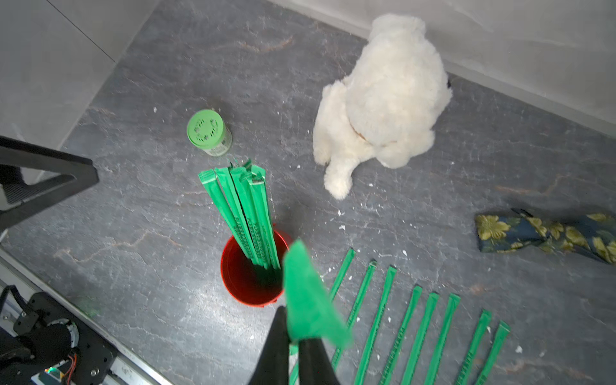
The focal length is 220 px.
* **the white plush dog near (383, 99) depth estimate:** 21 centimeters.
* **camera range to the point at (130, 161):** 44 centimeters.
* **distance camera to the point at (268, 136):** 43 centimeters.
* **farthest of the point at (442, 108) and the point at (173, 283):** The point at (173, 283).
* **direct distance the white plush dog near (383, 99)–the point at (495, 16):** 33 centimeters.
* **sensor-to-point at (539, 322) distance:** 34 centimeters.
